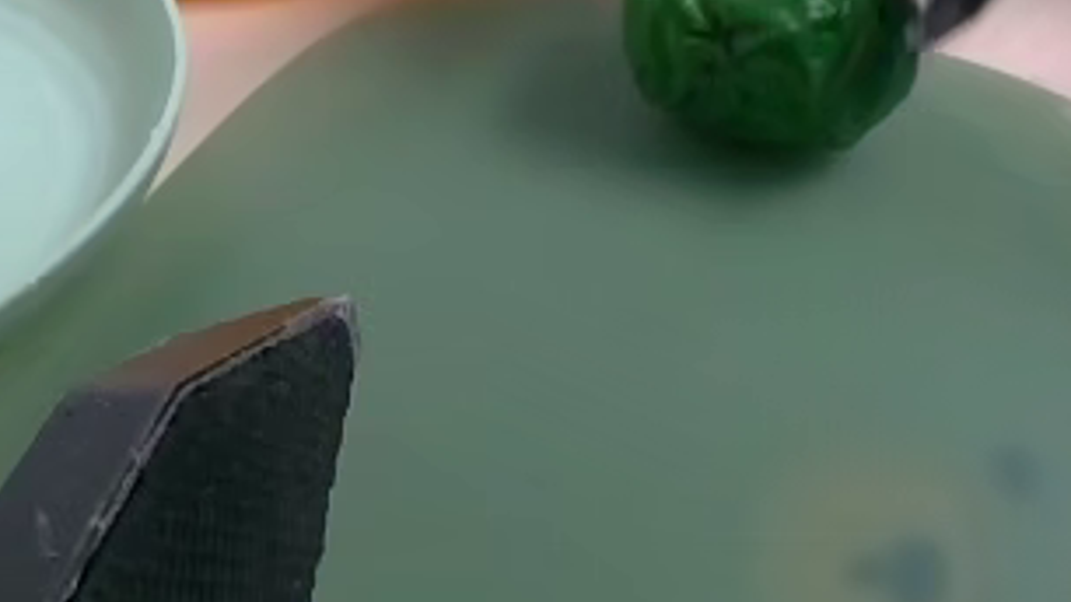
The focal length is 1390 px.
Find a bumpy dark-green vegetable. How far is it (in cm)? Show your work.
Location: (768, 1)
Endpoints: (624, 22), (915, 22)
Size in pixels = 915 − 624 = 291 px
Real size ≈ 6.0 cm
Distance from the camera = focal length × real size ÷ size in pixels = 1390 × 6.0 ÷ 291 = 28.7 cm
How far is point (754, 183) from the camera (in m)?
0.296
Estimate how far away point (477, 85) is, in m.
0.316
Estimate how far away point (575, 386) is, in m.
0.246
